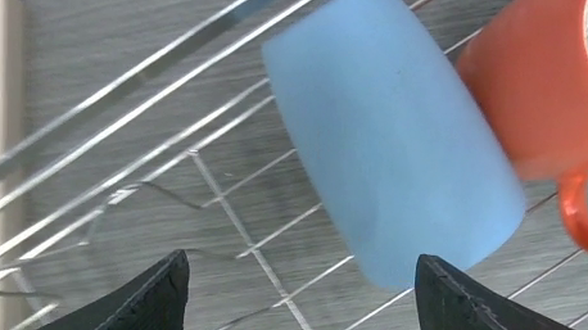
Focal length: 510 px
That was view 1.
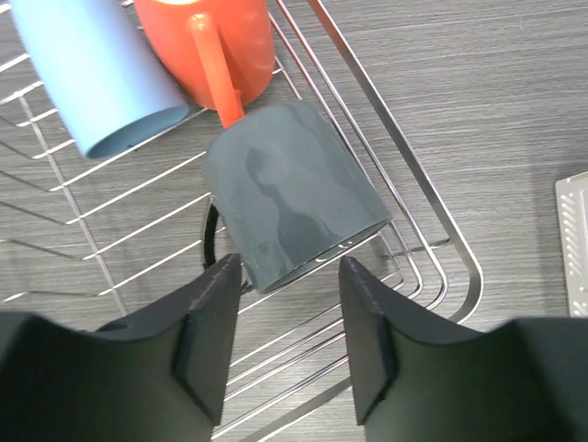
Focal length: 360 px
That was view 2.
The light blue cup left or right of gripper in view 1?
right
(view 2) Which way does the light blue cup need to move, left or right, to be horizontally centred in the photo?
right
